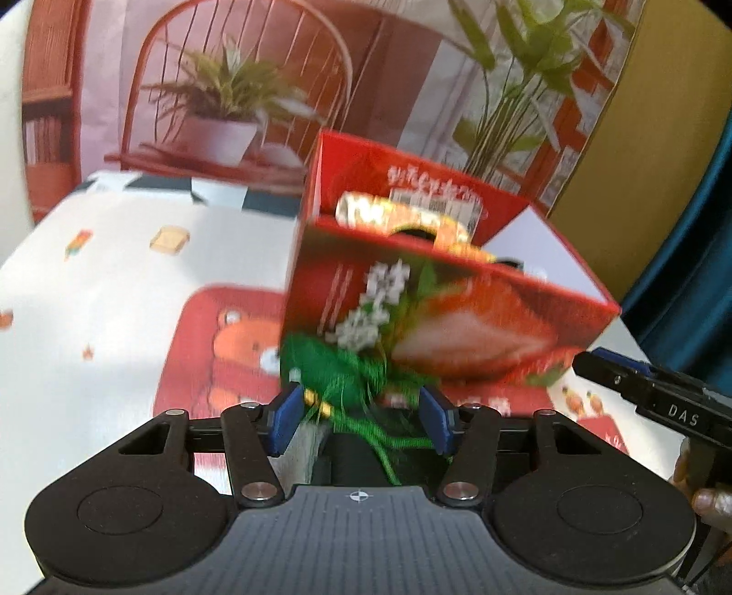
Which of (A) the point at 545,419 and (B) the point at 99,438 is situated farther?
(B) the point at 99,438

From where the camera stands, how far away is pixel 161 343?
23.3 cm

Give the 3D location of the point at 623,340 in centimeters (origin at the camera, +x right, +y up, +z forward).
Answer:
(47.5, -6.8, 48.3)

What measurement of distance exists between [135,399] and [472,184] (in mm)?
417

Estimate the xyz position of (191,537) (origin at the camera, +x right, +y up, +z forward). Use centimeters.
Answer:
(-2.8, -3.9, 4.2)

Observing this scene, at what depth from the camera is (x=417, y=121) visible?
1.761 feet

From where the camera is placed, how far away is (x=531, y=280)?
225mm

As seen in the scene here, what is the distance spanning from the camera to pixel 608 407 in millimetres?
337

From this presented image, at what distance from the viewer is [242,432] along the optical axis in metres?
0.08

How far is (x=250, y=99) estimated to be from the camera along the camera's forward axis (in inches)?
18.61

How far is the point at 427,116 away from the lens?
20.85 inches

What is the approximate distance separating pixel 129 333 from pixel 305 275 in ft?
0.52

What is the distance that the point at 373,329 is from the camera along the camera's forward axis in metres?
0.25

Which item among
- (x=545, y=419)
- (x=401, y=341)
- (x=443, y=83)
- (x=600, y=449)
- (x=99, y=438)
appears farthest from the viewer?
(x=443, y=83)

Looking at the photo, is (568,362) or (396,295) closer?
(396,295)

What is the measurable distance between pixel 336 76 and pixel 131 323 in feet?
1.56

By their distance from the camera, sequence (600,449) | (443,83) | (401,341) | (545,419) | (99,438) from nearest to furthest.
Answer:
1. (600,449)
2. (545,419)
3. (99,438)
4. (401,341)
5. (443,83)

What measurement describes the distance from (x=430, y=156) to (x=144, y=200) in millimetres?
484

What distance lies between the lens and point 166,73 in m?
0.41

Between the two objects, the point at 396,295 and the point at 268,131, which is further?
the point at 268,131

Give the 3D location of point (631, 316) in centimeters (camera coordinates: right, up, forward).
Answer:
(63.2, -3.1, 61.8)

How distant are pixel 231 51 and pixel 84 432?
1.805ft

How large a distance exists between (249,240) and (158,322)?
0.500 feet
